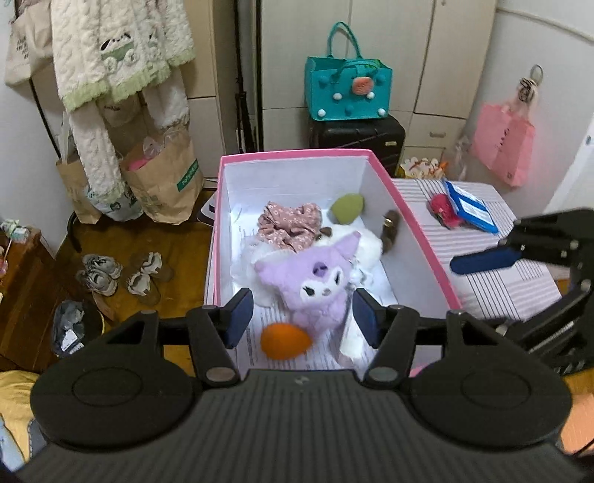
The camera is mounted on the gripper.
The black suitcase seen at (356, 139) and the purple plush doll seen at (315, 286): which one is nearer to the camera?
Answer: the purple plush doll
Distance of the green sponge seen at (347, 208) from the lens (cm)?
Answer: about 39.8 cm
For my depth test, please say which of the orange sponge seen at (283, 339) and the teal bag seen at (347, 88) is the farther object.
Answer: the teal bag
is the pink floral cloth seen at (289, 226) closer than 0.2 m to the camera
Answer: no
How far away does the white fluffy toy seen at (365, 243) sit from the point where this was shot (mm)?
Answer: about 306 mm
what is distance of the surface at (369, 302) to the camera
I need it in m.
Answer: about 0.125 m
